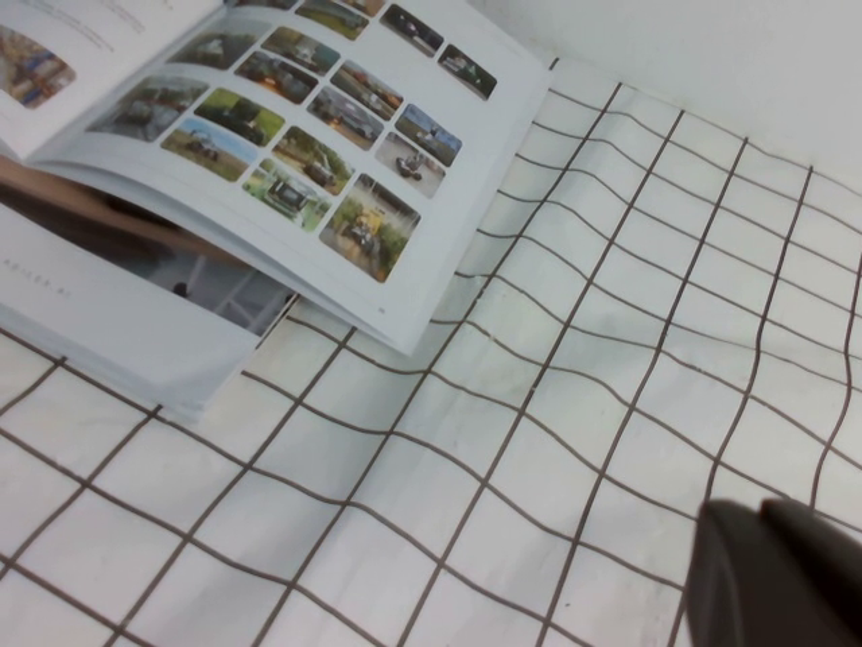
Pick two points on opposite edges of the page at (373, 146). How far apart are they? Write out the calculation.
Actual size: about 18.8 cm
Edge pixels: (180, 48), (487, 204)
Size in the image = sqrt((487 - 180)^2 + (204 - 48)^2) = 344 px
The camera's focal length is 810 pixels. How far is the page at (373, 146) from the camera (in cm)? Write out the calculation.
Distance from the camera = focal length * actual size / size in the image = 810 * 18.8 / 344 = 44.3 cm
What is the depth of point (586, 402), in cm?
39.0
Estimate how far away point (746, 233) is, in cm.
49.2
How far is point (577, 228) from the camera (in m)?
0.461
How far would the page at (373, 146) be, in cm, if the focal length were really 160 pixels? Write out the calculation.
Distance from the camera = focal length * actual size / size in the image = 160 * 18.8 / 344 = 8.7 cm
